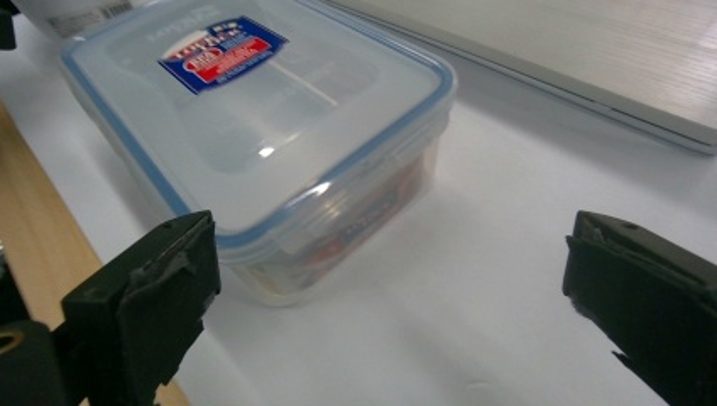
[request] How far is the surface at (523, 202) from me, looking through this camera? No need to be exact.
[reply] Depth: 19 centimeters.
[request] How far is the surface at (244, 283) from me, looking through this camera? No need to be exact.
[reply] Depth: 18 centimeters.
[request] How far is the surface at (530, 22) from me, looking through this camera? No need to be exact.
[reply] Depth: 26 centimeters.
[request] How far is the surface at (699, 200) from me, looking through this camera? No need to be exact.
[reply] Depth: 18 centimeters.
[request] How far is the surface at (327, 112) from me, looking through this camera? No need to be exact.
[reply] Depth: 15 centimeters.
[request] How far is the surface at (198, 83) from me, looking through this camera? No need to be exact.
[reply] Depth: 17 centimeters.
